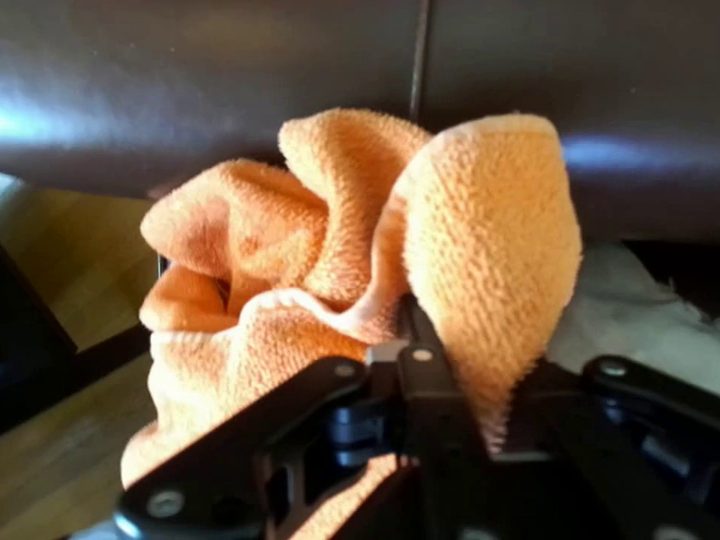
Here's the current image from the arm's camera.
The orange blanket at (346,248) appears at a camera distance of 17.6 cm.
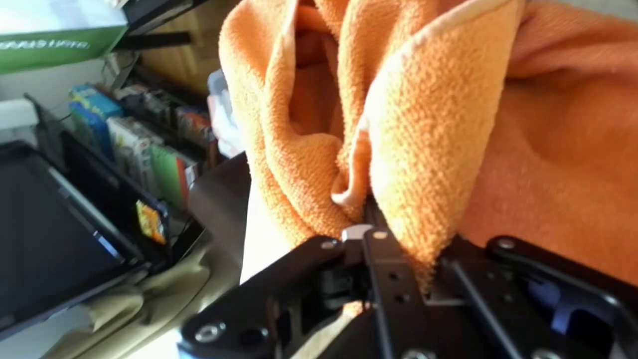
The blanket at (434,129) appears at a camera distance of 11.5 cm.
